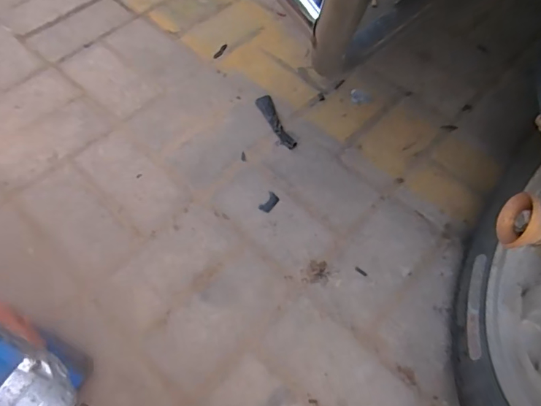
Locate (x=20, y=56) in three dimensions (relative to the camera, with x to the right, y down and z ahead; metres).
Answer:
(-0.455, -0.267, 0.778)

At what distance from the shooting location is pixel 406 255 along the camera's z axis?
594 mm

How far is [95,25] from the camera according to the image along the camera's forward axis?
82.1 cm

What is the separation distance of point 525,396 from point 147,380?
392 millimetres

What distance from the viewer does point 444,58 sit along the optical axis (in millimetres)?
785

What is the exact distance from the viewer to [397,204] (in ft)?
2.09

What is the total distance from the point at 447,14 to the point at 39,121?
799 mm

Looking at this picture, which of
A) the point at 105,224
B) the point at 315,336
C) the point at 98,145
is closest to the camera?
the point at 315,336

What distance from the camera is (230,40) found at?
80.3 centimetres

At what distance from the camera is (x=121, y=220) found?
60.9 centimetres

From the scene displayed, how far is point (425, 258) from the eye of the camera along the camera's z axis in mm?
594

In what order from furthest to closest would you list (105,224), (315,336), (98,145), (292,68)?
(292,68) → (98,145) → (105,224) → (315,336)

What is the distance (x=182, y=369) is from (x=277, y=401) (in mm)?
117

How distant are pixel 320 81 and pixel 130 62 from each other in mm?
349

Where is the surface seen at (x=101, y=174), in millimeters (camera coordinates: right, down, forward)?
(-258, -44, 654)

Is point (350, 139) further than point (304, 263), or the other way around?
point (350, 139)

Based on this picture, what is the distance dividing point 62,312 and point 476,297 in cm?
49.9

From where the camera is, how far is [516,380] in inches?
16.38

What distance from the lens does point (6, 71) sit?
0.76 metres

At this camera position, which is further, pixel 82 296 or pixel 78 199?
pixel 78 199

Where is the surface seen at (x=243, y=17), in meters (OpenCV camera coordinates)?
(-0.053, -0.363, 0.839)

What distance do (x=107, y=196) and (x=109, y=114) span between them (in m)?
0.16

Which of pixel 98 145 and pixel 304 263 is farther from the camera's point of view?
pixel 98 145
